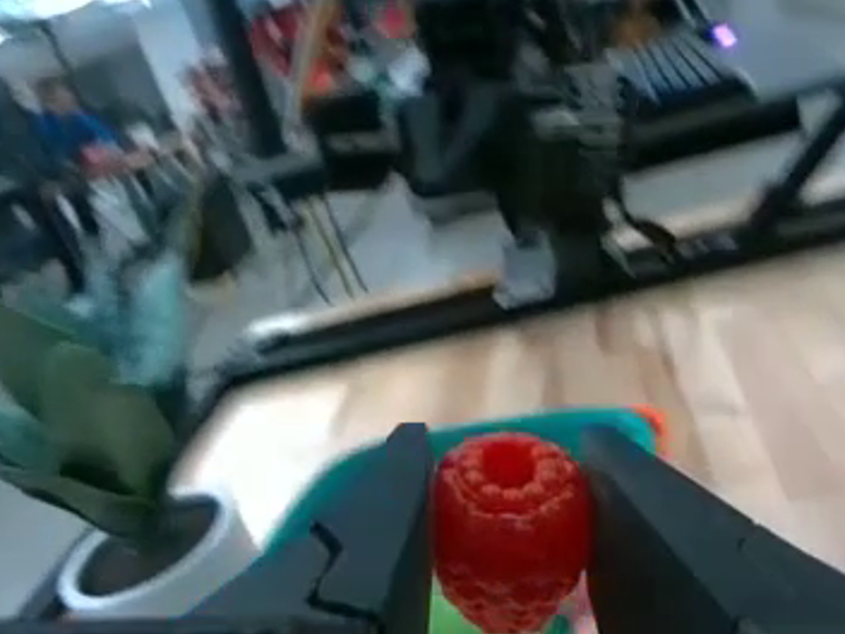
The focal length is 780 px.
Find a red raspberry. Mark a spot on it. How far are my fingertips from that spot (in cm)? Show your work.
Where the fingertips would meet: at (504, 461), depth ≈ 11.0 cm
Red raspberry: at (512, 488), depth ≈ 9.6 cm
Ahead = object depth - fingertip depth = 9.6 - 11.0 = -1.4 cm
Right of the fingertips ≈ 0.0 cm
Down from the fingertips ≈ 0.1 cm
Distance = √(ahead² + right² + down²) = √((-1.4)² + 0.0² + 0.1²) = 1.4 cm
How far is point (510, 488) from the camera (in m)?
0.096
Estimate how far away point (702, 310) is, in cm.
63.6
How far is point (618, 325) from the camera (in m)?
0.652
